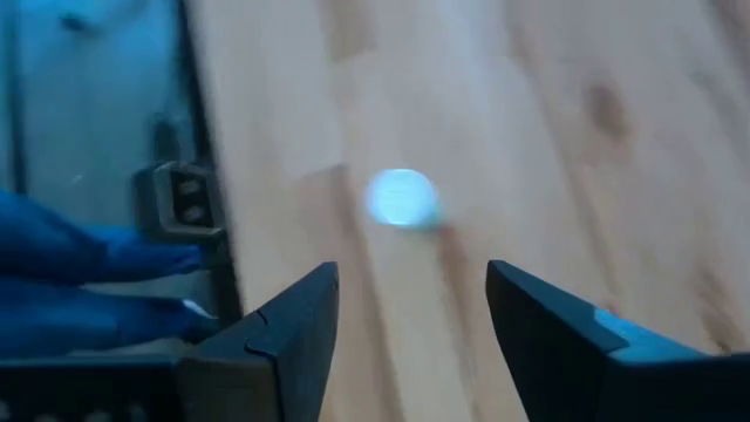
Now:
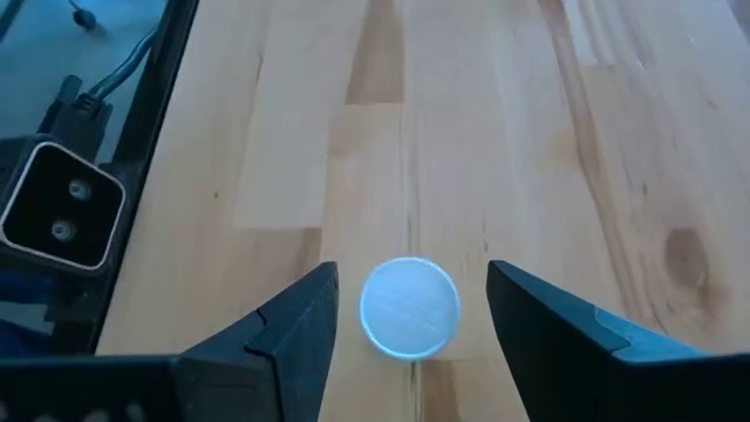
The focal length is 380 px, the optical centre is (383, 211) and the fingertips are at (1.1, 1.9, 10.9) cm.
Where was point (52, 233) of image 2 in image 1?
[185, 219]
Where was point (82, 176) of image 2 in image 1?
[194, 178]
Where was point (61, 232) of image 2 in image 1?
[194, 215]
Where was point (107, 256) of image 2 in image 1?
[218, 222]
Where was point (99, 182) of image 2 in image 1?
[200, 177]
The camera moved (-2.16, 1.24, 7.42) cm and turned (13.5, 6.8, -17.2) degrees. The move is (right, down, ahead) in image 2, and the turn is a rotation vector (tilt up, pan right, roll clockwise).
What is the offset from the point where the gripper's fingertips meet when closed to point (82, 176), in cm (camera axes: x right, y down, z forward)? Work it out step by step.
Same point in image 1: (194, 178)
Lens distortion: small
With the camera's turn undone = (194, 178) rotated by (-13.5, -6.8, 17.2) degrees = (143, 203)
Disparity in x = 143 - 82 = 61 px
Pixels from centre = 143 - 383 = -240 px
Depth = (focal length * move right - pixels from centre * move ahead) / disparity = (380 * (-2.16) - (-240) * 7.42) / 61 = (-820.8 - (-1780.8)) / 61 = 960 / 61 = 15.7 cm
Right of the camera: about -12.6 cm
Down from the camera: about -1.5 cm
From the fingertips = (right, down, depth) - fingertips = (-12.6, -1.5, 15.7) - (1.1, 1.9, 10.9) = (-13.7, -3.4, 4.8) cm
If I closed now, would that point be between the fingertips? no
